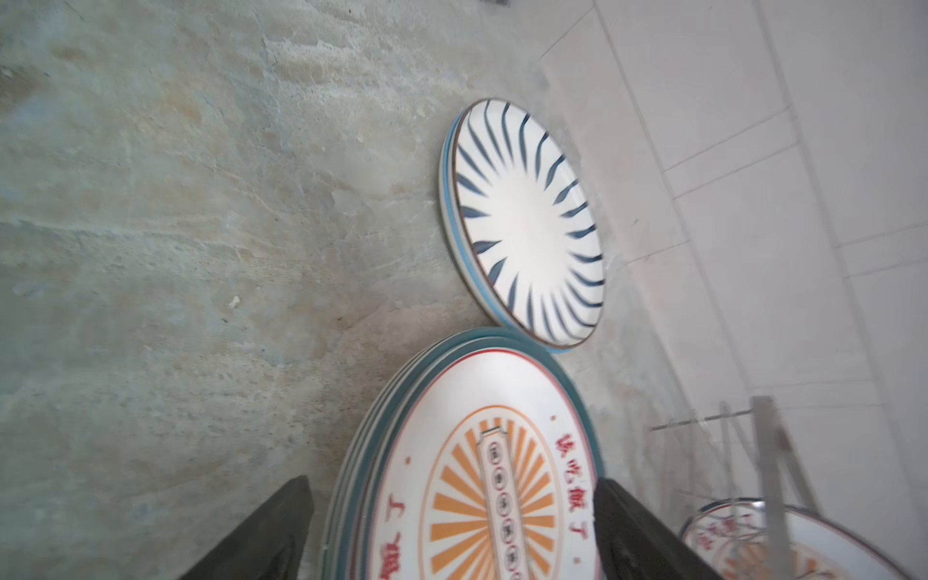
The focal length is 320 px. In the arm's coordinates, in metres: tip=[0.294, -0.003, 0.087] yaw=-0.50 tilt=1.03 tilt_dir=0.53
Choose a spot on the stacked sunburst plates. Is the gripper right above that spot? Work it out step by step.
Stacked sunburst plates: at (467, 453)
Where the gripper would land: (374, 483)
Gap right in the image: about 0.061 m
Gap up in the image: about 0.008 m
Image right, in the arm's axes = (cos(yaw), sin(yaw)) = (cos(-0.50), sin(-0.50)) = (0.878, -0.479)
Image up, in the arm's axes = (-sin(yaw), cos(yaw)) = (0.479, 0.878)
Move = gap right * image right + gap up * image up = 0.061 * (0.878, -0.479) + 0.008 * (0.479, 0.878) = (0.057, -0.022) m
New position = tip + move = (0.294, -0.003) + (0.057, -0.022) = (0.351, -0.025) m
Distance to move = sqrt(0.057^2 + (-0.022)^2) = 0.061 m
Lined up (within 0.02 m)? 0.061 >= 0.02, so no
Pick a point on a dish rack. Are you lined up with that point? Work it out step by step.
Dish rack: at (772, 441)
Where the gripper would land: (374, 483)
Gap right in the image: about 0.334 m
Gap up in the image: about 0.013 m
Image right, in the arm's axes = (cos(yaw), sin(yaw)) = (cos(-0.50), sin(-0.50)) = (0.878, -0.479)
Image up, in the arm's axes = (-sin(yaw), cos(yaw)) = (0.479, 0.878)
Move = gap right * image right + gap up * image up = 0.334 * (0.878, -0.479) + 0.013 * (0.479, 0.878) = (0.299, -0.149) m
New position = tip + move = (0.294, -0.003) + (0.299, -0.149) = (0.593, -0.152) m
Distance to move = sqrt(0.299^2 + (-0.149)^2) = 0.334 m
Lined up (within 0.02 m)? 0.334 >= 0.02, so no
